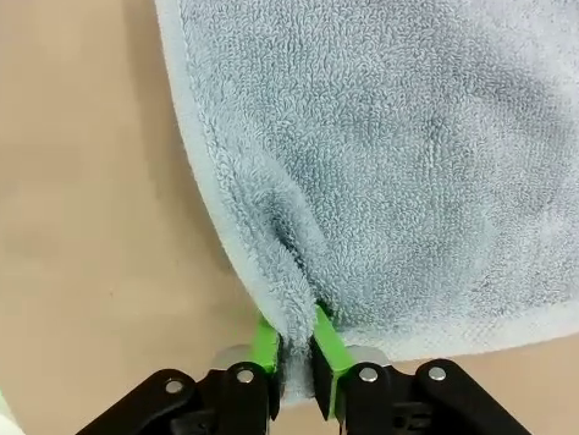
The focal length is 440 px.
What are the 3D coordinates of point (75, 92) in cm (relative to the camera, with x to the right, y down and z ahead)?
(-6.8, -4.0, 12.6)

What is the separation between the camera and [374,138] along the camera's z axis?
127mm

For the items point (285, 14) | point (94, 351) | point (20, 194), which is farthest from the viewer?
point (94, 351)

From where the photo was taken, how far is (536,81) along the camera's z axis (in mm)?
123

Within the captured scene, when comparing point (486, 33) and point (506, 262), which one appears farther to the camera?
point (506, 262)

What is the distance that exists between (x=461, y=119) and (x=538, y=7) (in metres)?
0.047

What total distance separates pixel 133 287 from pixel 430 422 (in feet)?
0.357

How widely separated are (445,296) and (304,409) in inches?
3.00

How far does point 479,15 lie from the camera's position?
11.7cm

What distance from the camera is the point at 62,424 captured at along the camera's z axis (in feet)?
0.598

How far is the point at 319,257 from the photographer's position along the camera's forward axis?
133 mm

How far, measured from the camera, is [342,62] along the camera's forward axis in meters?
0.122

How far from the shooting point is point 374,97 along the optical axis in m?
0.126

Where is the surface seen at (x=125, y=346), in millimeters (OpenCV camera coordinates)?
(-65, 51, 162)

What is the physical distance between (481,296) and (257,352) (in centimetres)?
8.2

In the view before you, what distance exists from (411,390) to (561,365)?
0.400 feet

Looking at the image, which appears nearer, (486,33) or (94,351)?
(486,33)

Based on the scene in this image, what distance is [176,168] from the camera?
0.446ft

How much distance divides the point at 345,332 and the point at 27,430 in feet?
0.586

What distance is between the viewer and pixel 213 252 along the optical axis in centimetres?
14.7

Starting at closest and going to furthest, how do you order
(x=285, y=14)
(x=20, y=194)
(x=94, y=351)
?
(x=285, y=14) → (x=20, y=194) → (x=94, y=351)

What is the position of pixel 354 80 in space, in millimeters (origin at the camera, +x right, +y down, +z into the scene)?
(19, -40, 124)
